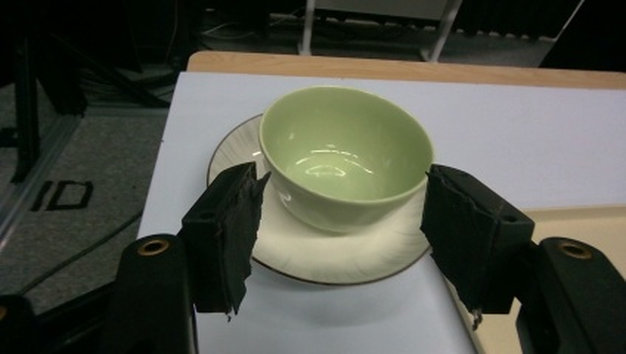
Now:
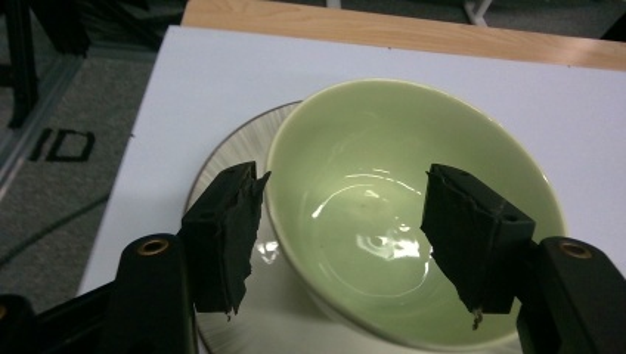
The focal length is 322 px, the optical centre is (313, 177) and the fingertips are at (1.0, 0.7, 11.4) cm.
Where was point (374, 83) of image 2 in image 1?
[323, 88]
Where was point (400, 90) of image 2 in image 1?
[342, 93]
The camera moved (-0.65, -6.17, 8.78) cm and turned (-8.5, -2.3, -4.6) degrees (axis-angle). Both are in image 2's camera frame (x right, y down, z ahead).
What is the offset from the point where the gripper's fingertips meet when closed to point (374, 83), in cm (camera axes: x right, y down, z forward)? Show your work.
In image 1: (323, 88)
Lens distortion: small
Without the rotation = (323, 88) rotated by (8.5, 2.3, 4.6) degrees = (346, 35)
Shift in y = 35 - 83 = -48 px
Pixels from centre = 35 - 177 = -142 px
Depth = (focal length · move down - pixels from centre · move ahead) / shift = (322 · (-6.17) - (-142) · 8.78) / (-48) = (-1986.74 - (-1246.76)) / (-48) = -739.98 / (-48) = 15.4 cm
Right of the camera = (x - centre x) · depth / focal length = (374 - 313) · 15.4 / 322 = 2.9 cm
Down from the camera = (y - centre y) · depth / focal length = (83 - 177) · 15.4 / 322 = -4.5 cm
Offset = (right, down, depth) - fingertips = (2.9, -4.5, 15.4) - (1.0, 0.7, 11.4) = (1.9, -5.2, 4.0) cm
Between the fingers? no
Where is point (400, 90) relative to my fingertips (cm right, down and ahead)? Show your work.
In image 1: (342, 93)
Lens distortion: small
Without the rotation = (342, 93) rotated by (8.5, 2.3, 4.6) degrees = (366, 42)
Shift in y = 42 - 90 = -48 px
Pixels from centre = 42 - 177 = -135 px
Depth = (focal length · move down - pixels from centre · move ahead) / shift = (322 · (-6.17) - (-135) · 8.78) / (-48) = (-1986.74 - (-1185.3)) / (-48) = -801.44 / (-48) = 16.7 cm
Right of the camera = (x - centre x) · depth / focal length = (400 - 313) · 16.7 / 322 = 4.5 cm
Down from the camera = (y - centre y) · depth / focal length = (90 - 177) · 16.7 / 322 = -4.5 cm
Offset = (right, down, depth) - fingertips = (4.5, -4.5, 16.7) - (1.0, 0.7, 11.4) = (3.5, -5.2, 5.3) cm
Between the fingers? no
